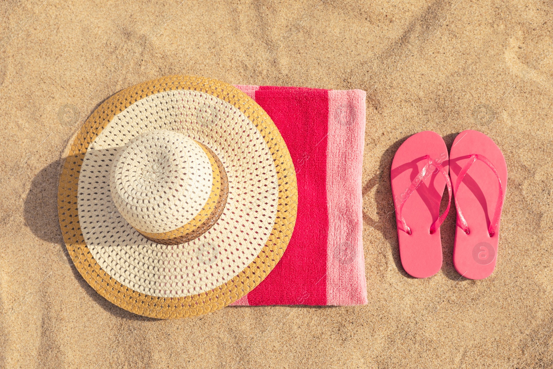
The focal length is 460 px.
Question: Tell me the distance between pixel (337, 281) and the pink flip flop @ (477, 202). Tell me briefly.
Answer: ~12.5 inches

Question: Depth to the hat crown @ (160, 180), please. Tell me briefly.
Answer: That's 24.7 inches.

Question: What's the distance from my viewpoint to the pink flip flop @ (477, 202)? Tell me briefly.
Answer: Depth: 35.5 inches.

